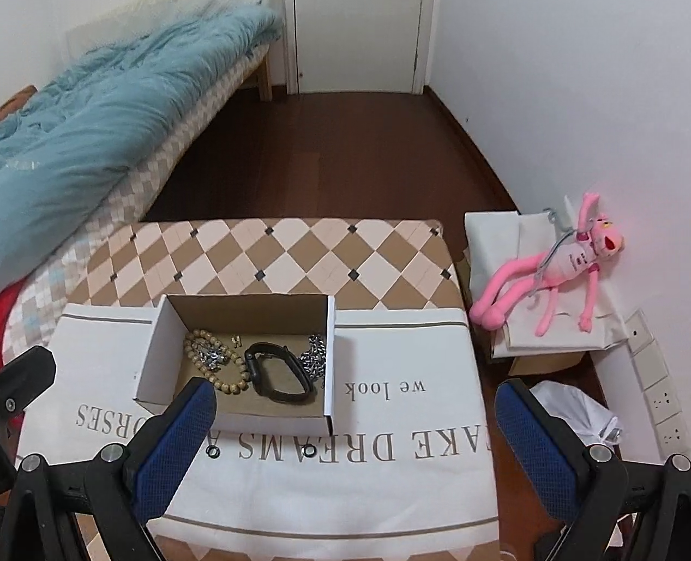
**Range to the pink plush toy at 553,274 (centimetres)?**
The camera is 70.3 cm from the pink plush toy at 553,274.

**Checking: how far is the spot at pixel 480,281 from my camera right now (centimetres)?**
Around 77.9 cm.

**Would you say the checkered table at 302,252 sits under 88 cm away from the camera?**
Yes.

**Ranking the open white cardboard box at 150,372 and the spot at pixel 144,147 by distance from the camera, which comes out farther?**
It would be the spot at pixel 144,147.

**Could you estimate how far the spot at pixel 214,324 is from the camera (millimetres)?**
354 mm, roughly.

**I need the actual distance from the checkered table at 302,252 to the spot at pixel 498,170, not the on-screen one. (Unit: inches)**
Somewhere around 44.1 in.

